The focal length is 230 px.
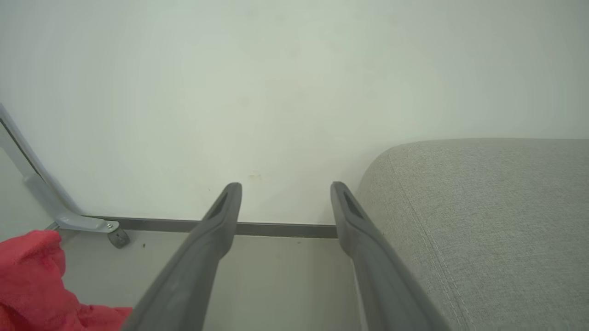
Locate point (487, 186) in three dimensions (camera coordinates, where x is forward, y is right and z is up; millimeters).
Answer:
(259, 227, -4)

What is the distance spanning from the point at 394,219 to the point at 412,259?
66 mm

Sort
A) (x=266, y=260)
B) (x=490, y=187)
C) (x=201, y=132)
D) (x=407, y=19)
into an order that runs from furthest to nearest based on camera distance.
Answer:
(x=266, y=260), (x=201, y=132), (x=407, y=19), (x=490, y=187)

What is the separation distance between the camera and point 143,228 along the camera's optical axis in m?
0.72

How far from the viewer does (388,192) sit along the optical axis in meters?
0.33

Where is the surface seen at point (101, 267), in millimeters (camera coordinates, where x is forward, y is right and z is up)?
(619, -547, -238)

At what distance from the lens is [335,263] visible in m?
0.59

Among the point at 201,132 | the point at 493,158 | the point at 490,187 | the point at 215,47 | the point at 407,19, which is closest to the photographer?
the point at 490,187

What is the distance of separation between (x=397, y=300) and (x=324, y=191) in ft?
1.67

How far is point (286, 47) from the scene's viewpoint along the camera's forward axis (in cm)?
40.0

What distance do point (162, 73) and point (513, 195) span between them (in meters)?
0.60

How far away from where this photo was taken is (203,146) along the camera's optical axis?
1.758ft

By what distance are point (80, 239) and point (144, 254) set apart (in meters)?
0.27

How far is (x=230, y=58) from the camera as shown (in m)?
0.42

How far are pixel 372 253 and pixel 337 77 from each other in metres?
0.41

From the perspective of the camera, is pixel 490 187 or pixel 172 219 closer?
pixel 490 187

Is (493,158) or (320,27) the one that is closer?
(493,158)

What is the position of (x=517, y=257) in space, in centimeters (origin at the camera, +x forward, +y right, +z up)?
(18.8, 19.4, -6.5)

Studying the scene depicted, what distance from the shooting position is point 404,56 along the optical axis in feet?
1.27

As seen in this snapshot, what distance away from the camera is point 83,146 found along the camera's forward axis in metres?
0.57

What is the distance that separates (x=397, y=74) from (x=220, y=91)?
0.34 m

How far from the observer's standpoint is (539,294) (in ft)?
0.53

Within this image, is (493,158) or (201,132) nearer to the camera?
(493,158)
